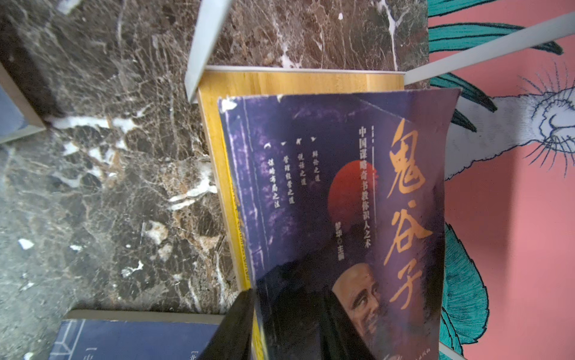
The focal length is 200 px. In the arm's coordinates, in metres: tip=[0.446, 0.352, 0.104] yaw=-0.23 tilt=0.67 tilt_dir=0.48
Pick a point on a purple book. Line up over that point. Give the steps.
Purple book: pixel (342, 187)
Spot straight below the gripper: (276, 295)
Offset right in the image ≈ 0.038 m
Offset up in the image ≈ 0.049 m
Image right, in the arm's axes = (cos(yaw), sin(yaw)) = (cos(-0.23), sin(-0.23)) = (0.974, -0.228)
Image up, in the arm's axes = (-sin(yaw), cos(yaw)) = (0.228, 0.974)
Move = offset right × image right + offset up × image up = 0.038 × (0.974, -0.228) + 0.049 × (0.228, 0.974) = (0.048, 0.039) m
Target = tip + move = (0.446, 0.352) + (0.048, 0.039) = (0.494, 0.391) m
Distance to move = √(0.048² + 0.039²) = 0.062 m
Lined up before moving (within 0.02 m)? 0.062 ≥ 0.02, so no
